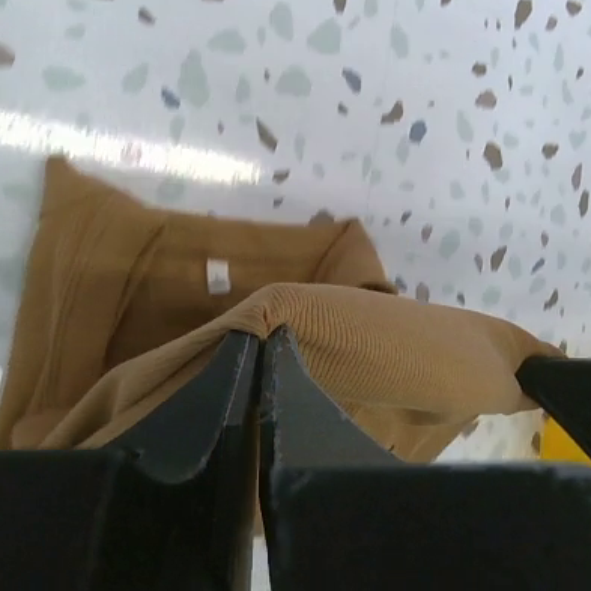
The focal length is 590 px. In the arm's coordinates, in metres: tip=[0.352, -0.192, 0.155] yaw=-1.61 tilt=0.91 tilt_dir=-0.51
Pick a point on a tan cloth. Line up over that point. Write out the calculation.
Tan cloth: pixel (121, 307)
Going straight down, the gripper lands at: (122, 276)
Gap right in the picture: about 0.000 m
Gap up in the picture: about -0.014 m
Picture right, in the arm's axes = (cos(yaw), sin(yaw)) = (cos(-1.61), sin(-1.61)) = (-0.039, -0.999)
Picture up, in the arm's axes = (-sin(yaw), cos(yaw)) = (0.999, -0.039)
Move = gap right * picture right + gap up * picture up = 0.000 * (-0.039, -0.999) + (-0.014) * (0.999, -0.039) = (-0.014, 0.001) m
Goal = tip + move = (0.352, -0.192) + (-0.014, 0.001) = (0.338, -0.191) m
Distance to move = sqrt((-0.014)^2 + 0.001^2) = 0.014 m
Lined up before moving (within 0.02 m)? 0.014 < 0.02, so yes
